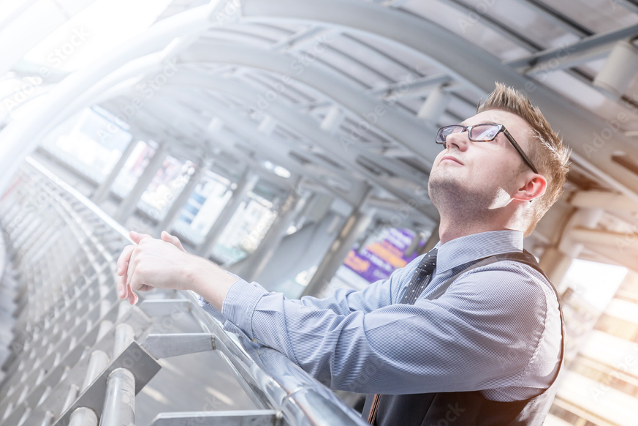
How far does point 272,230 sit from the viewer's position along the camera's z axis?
58.1 ft

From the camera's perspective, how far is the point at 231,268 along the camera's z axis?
20.6 meters

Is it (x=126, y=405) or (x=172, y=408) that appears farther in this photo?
(x=172, y=408)

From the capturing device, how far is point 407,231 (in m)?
21.6

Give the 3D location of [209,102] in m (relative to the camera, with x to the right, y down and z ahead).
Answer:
(-2.84, -2.85, 14.21)

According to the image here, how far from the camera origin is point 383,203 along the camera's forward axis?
46.0 ft

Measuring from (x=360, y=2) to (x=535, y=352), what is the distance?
474 centimetres

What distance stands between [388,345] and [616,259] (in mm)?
8945

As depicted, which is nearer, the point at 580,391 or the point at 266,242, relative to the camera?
the point at 580,391

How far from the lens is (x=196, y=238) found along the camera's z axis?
2738cm

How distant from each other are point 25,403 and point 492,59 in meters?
4.79

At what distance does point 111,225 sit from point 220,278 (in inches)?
69.4

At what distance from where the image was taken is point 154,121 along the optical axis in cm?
1928

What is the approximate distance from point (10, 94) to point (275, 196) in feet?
53.7

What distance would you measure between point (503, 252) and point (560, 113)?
465cm

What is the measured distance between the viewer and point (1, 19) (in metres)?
3.32

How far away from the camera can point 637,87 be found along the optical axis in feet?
15.4

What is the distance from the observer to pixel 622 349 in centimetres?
797

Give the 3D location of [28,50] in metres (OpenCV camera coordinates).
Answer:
(-1.85, -1.03, 3.52)

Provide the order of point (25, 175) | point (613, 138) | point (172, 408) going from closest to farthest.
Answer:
point (172, 408) → point (613, 138) → point (25, 175)

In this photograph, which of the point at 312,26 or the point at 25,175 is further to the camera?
the point at 25,175

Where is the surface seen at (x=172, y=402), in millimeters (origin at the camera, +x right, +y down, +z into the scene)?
(-685, 890, 2540)

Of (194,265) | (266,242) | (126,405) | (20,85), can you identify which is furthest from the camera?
(266,242)
